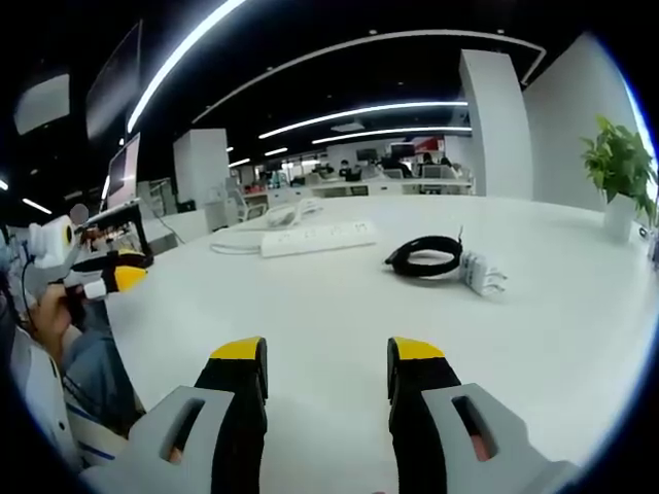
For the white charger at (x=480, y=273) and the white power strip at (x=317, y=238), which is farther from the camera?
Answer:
the white power strip
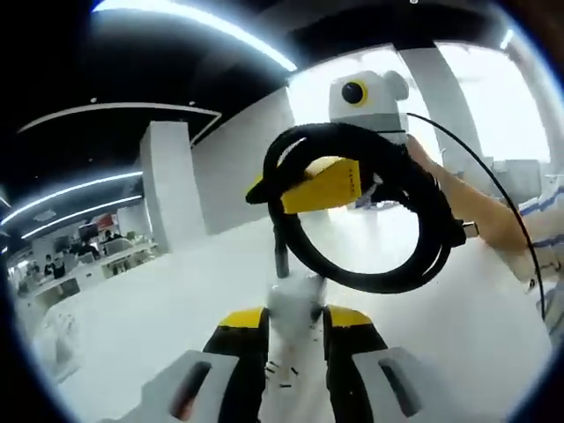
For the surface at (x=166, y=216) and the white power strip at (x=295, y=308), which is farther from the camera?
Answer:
the surface at (x=166, y=216)
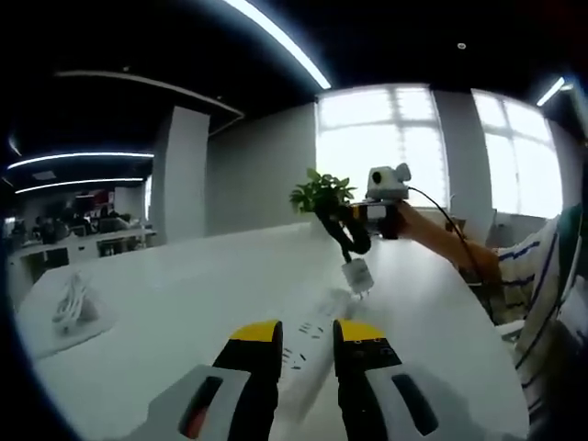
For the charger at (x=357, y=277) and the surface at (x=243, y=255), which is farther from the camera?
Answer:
the surface at (x=243, y=255)
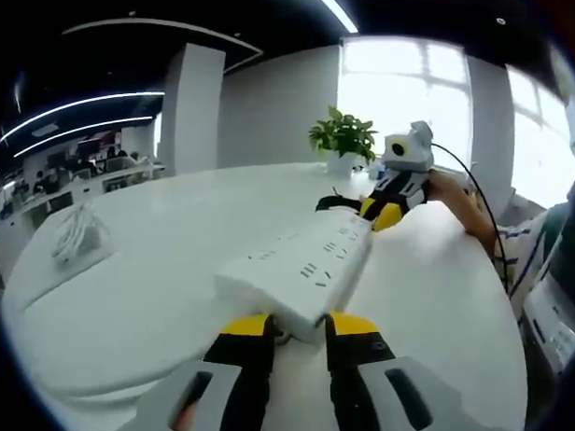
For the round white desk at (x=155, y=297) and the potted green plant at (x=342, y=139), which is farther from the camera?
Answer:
the potted green plant
